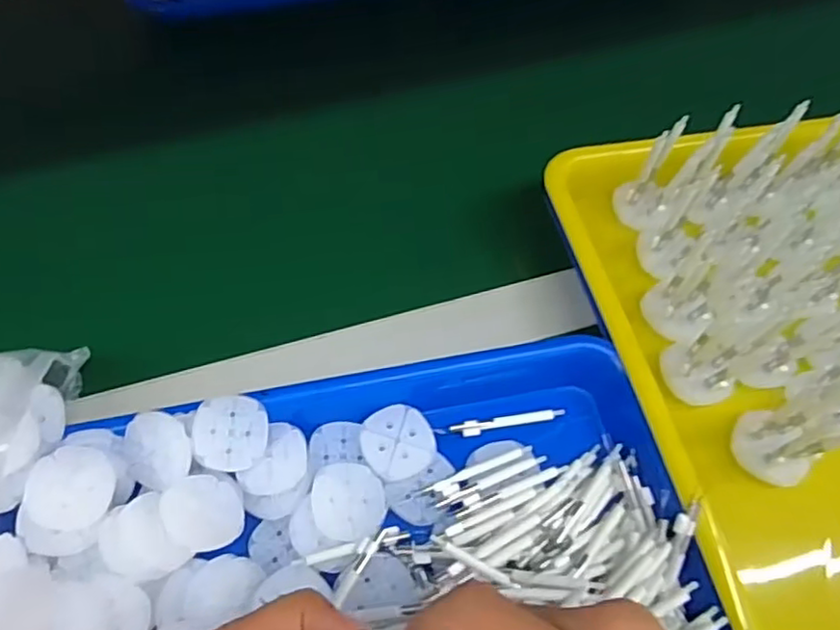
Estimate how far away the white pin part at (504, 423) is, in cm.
33.0
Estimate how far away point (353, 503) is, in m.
0.298
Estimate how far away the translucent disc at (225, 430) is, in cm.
30.3
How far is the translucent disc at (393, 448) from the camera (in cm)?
31.6
